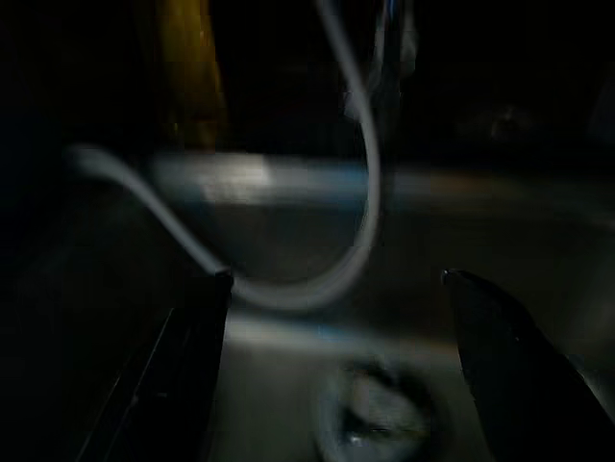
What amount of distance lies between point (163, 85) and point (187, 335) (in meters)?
0.39

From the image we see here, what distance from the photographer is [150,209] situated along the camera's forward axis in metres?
0.37

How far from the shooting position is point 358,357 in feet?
1.38

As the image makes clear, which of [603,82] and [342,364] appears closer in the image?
[603,82]

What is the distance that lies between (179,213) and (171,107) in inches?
4.66

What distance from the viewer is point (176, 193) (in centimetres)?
37.9

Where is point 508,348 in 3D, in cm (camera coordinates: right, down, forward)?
(4.1, 2.6, 7.7)

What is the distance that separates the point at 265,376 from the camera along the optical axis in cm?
41.1

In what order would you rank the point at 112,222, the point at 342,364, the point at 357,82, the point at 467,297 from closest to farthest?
the point at 467,297
the point at 357,82
the point at 112,222
the point at 342,364

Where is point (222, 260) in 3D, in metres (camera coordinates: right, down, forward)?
(-0.090, 0.041, 0.412)

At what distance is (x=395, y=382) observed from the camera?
14.09 inches

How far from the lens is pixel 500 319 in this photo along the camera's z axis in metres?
0.08

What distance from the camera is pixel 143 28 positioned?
38.0 centimetres

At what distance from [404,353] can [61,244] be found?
1.136 ft

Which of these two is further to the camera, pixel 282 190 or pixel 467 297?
pixel 282 190

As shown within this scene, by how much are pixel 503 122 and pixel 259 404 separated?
36.3cm

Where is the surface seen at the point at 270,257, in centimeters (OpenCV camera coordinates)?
(-3.8, 3.7, 40.7)

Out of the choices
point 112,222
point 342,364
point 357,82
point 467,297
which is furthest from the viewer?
point 342,364

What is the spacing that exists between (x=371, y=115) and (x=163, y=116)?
0.23 metres

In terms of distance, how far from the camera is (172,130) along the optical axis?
410 millimetres

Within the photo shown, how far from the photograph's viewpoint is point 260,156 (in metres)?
0.37

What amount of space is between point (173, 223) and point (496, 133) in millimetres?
314

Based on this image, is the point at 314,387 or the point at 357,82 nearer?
the point at 357,82
